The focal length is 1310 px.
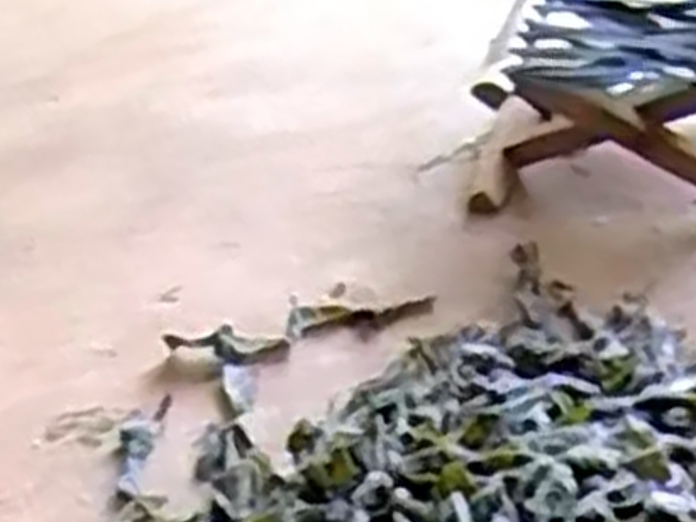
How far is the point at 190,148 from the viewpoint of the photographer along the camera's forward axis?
4.008 ft

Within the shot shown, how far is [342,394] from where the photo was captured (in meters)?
0.938

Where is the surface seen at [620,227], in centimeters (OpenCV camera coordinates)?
(22.3, -2.7, 107.6)

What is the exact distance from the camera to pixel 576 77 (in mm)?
1051

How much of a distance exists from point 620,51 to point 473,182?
0.553 ft

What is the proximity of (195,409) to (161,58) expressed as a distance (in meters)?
0.542

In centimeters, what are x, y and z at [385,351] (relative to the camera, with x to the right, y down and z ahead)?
(2.7, 6.7, 97.4)

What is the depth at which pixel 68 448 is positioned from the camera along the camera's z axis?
953 millimetres

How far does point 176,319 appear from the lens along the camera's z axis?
3.438ft

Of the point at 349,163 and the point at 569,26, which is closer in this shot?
the point at 569,26

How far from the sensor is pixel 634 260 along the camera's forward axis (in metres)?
1.039

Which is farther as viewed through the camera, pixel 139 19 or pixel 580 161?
pixel 139 19

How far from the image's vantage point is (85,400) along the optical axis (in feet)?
3.218

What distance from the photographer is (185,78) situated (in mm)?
1342

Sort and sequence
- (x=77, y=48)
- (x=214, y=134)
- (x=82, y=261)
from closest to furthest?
(x=82, y=261) < (x=214, y=134) < (x=77, y=48)

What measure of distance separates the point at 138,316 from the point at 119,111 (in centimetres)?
31.9

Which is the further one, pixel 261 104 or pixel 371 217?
pixel 261 104

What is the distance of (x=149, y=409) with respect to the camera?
0.965 meters

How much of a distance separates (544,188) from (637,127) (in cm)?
10.8

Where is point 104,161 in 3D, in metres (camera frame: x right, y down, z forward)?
(-0.226, -0.092, 1.211)

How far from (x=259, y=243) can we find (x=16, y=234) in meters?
0.226

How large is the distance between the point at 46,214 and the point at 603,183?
49.4 centimetres

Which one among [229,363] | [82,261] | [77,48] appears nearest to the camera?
[229,363]
